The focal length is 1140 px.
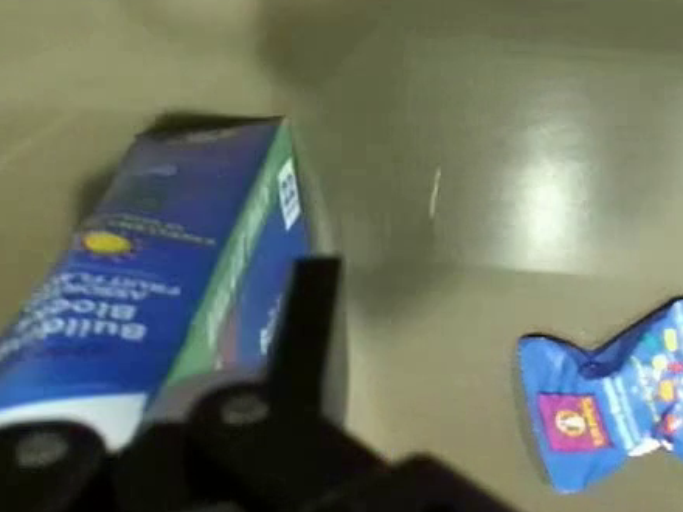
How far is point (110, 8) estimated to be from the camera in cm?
42.3

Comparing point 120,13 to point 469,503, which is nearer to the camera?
point 469,503

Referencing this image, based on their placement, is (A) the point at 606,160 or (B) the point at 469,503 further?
(A) the point at 606,160

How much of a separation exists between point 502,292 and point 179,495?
337mm

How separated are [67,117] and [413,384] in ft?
0.559

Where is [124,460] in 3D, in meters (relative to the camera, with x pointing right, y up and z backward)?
(-0.022, -0.020, -0.119)

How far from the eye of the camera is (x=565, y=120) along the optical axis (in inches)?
16.33

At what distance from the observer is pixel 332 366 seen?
0.136m

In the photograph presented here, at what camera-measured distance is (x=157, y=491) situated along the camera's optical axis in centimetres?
11.6

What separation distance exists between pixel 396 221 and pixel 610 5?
11.5 cm

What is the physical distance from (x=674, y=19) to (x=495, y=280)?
12.0 cm

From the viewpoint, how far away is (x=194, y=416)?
118mm

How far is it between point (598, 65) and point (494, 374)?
131mm

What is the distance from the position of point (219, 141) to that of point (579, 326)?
15.6 centimetres

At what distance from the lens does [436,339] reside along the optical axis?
1.489 ft

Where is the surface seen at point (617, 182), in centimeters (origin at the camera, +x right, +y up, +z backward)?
(10.4, 2.8, -42.0)

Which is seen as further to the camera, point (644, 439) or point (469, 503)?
point (644, 439)

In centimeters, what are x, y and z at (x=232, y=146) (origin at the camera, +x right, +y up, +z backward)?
(-3.8, 3.9, -40.8)

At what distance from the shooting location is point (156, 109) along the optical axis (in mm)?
437

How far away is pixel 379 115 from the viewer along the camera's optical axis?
424mm

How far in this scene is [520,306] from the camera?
1.456 feet
